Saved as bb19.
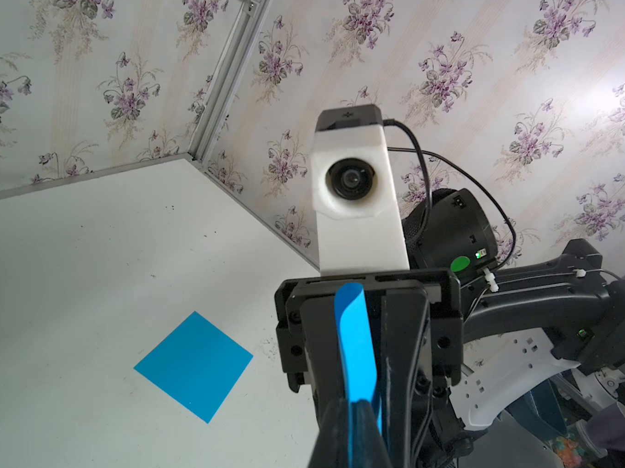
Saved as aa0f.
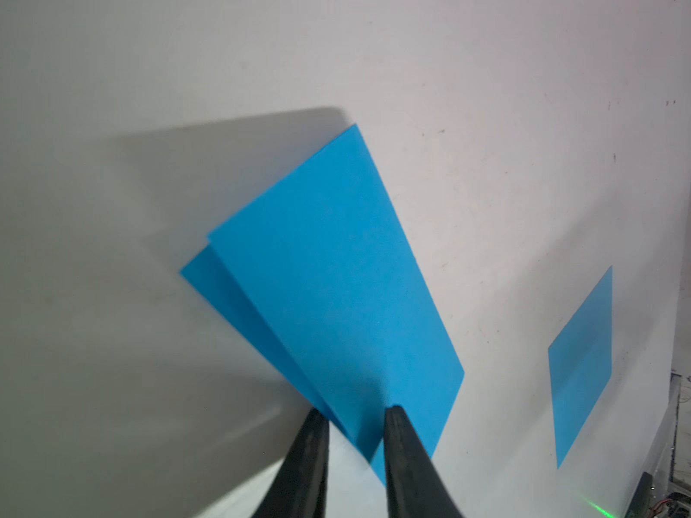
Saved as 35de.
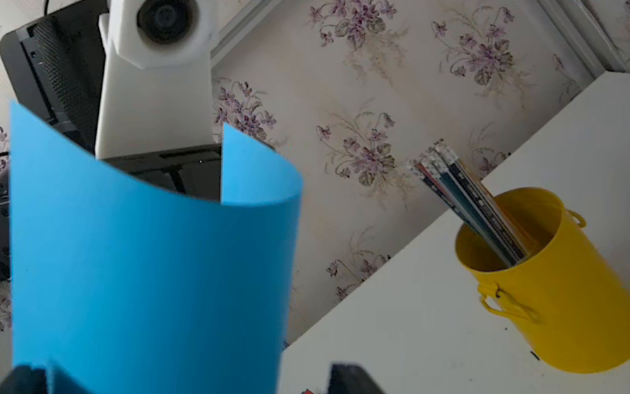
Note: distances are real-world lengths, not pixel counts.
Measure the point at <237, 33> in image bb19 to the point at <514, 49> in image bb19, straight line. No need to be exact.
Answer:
60 centimetres
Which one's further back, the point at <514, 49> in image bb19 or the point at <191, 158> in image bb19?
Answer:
The point at <191, 158> in image bb19
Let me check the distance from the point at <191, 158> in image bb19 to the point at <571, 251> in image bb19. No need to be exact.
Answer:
85 centimetres
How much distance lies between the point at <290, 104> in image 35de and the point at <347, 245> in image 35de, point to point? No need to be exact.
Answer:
23 centimetres
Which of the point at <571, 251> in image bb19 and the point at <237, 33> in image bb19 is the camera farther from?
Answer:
The point at <237, 33> in image bb19
